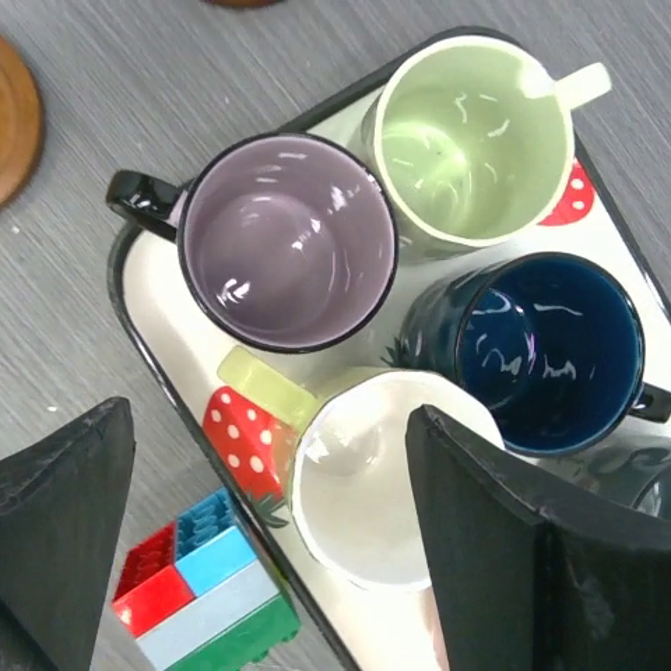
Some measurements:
In the left-right direction, the mauve cup seen at (288, 245) is displaced from the claw by 0.8 cm to the right.
To grasp the strawberry-print tray seen at (162, 337), the jaws have to slide left.
The forward offset of the mauve cup seen at (288, 245) from the gripper's fingertips along the gripper's axis is 15.9 cm.
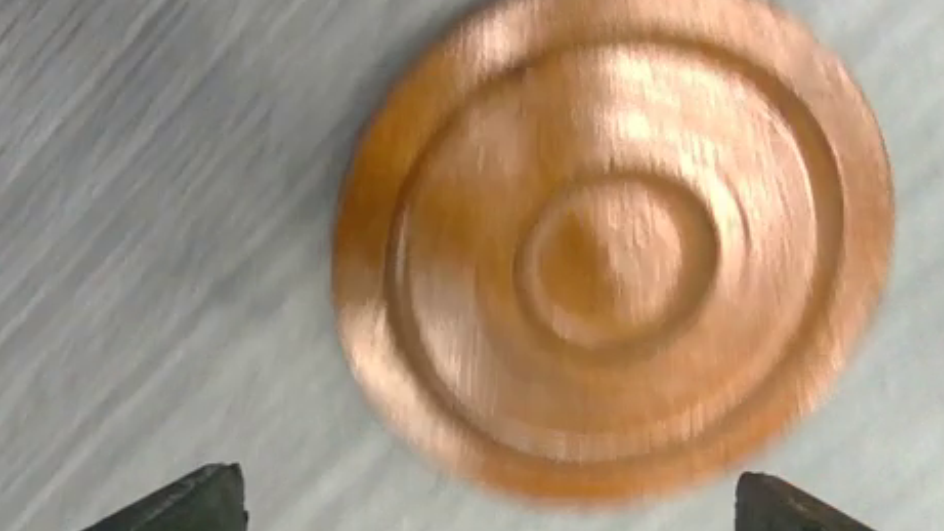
In the left-right direction, the coaster seen at (613, 232) is displaced from the claw by 2.4 cm to the right.
The forward offset of the coaster seen at (613, 232) from the gripper's fingertips along the gripper's axis is 4.8 cm.
